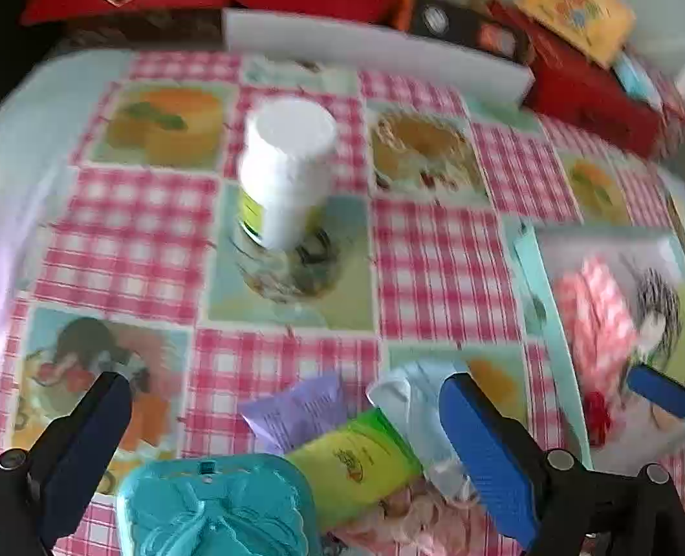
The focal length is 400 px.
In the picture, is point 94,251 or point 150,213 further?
point 150,213

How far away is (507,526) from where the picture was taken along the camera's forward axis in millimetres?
70

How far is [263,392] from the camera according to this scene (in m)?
0.237

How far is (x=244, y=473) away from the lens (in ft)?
0.462

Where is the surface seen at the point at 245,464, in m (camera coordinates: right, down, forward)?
(-0.037, 0.076, 0.145)

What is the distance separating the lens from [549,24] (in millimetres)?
533

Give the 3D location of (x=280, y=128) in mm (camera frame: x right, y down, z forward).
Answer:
(-32, -82, 204)

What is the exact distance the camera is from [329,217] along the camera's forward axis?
1.012 feet

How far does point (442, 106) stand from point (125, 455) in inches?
17.02

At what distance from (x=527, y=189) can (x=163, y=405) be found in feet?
1.252

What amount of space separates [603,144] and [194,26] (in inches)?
25.01

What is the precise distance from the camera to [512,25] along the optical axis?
1.352 feet

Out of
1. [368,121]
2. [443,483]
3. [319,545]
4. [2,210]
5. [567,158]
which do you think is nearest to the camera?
[319,545]

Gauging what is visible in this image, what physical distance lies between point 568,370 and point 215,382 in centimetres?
25.3

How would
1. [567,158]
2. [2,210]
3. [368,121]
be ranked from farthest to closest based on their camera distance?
1. [567,158]
2. [368,121]
3. [2,210]

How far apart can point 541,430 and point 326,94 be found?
0.358 metres

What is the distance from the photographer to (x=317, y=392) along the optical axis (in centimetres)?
23.5

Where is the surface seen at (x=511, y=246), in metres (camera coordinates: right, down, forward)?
(0.154, -0.027, 0.337)

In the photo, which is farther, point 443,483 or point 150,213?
point 150,213

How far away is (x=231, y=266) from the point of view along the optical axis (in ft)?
0.887

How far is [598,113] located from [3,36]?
0.948 metres

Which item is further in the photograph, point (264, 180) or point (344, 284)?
point (344, 284)

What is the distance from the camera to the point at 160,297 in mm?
246
